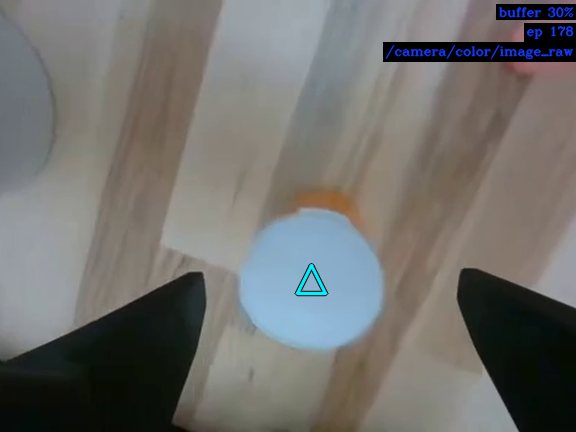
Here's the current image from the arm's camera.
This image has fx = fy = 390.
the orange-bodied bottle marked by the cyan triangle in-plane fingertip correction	left by 0.5 cm and up by 0.1 cm
